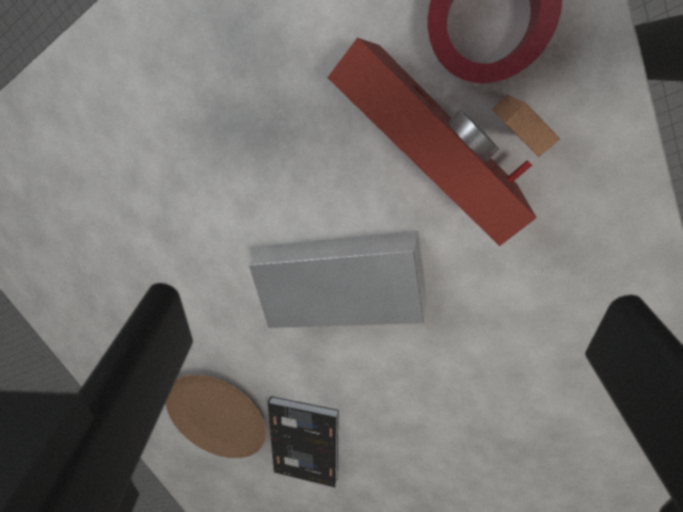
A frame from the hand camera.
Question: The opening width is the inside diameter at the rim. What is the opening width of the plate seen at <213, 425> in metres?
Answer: Approximately 0.19 metres.

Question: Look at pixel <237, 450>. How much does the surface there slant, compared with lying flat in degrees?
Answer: Approximately 31°.

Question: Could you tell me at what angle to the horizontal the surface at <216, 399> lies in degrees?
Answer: Approximately 0°.

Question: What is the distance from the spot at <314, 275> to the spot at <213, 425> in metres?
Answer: Approximately 0.44 metres.

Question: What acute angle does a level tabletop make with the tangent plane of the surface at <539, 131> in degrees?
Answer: Approximately 0°.

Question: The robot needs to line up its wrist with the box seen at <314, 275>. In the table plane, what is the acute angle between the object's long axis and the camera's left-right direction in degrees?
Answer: Approximately 12°.

